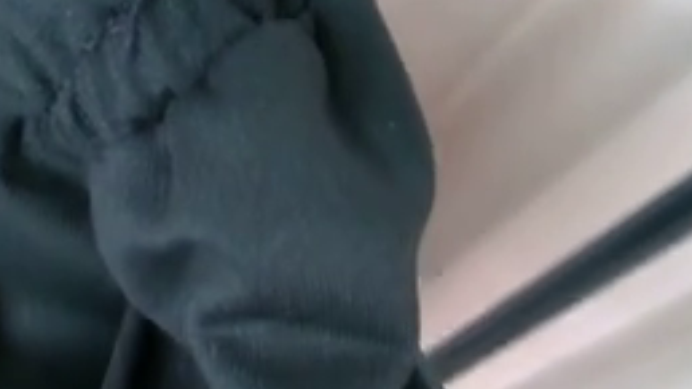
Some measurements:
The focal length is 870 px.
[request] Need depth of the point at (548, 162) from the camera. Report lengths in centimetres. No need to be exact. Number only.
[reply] 63
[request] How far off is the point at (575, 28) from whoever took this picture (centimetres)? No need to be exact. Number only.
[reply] 62
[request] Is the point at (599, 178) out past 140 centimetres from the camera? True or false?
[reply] false
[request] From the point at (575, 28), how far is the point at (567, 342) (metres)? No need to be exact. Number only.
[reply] 0.28
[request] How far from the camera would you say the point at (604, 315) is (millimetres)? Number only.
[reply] 730
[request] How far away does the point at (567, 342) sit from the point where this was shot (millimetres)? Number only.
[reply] 763
